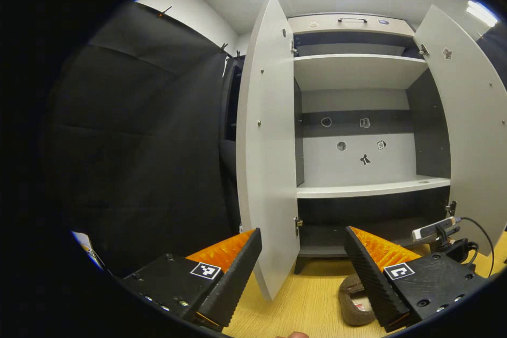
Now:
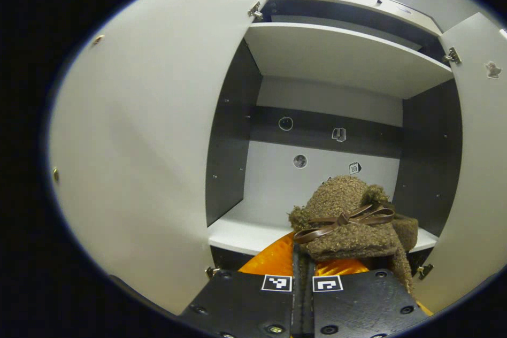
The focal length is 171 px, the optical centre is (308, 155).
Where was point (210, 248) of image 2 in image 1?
[297, 200]
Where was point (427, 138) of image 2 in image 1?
[425, 112]
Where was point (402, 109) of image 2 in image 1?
[406, 96]
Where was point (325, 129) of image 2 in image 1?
[354, 120]
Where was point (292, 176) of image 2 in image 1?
[338, 157]
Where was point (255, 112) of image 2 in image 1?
[303, 117]
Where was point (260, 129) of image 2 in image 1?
[309, 128]
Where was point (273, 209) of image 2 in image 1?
[328, 186]
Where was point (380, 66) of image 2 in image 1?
[379, 71]
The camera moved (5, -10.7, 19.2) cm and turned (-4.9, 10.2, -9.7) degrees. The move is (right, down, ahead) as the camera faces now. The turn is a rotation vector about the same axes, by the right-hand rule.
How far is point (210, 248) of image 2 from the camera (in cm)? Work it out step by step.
Same point in image 1: (297, 200)
Lens distortion: too large to triangulate
Depth ≈ 23.2 cm
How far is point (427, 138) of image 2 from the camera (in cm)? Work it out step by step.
Same point in image 1: (425, 112)
Lens distortion: too large to triangulate
Depth ≈ 36.3 cm
